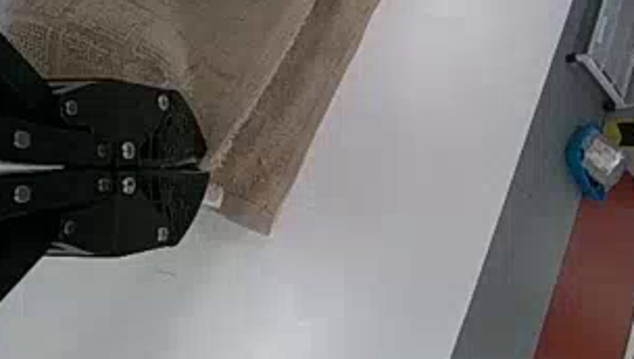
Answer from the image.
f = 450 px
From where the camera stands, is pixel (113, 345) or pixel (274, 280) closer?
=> pixel (113, 345)
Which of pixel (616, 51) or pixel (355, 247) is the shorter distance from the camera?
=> pixel (355, 247)
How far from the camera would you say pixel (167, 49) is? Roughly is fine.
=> approximately 26 centimetres
